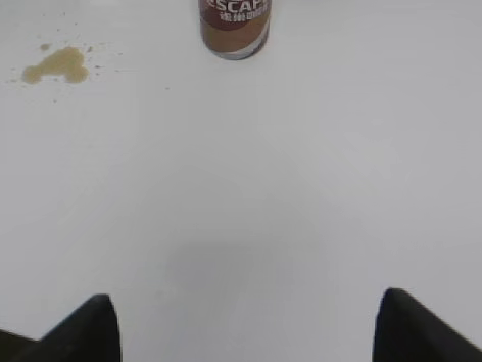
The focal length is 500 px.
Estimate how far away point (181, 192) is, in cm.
36.6
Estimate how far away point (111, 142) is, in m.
0.38
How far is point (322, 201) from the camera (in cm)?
36.7
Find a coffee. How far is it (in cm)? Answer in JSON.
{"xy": [235, 27], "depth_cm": 38.0}
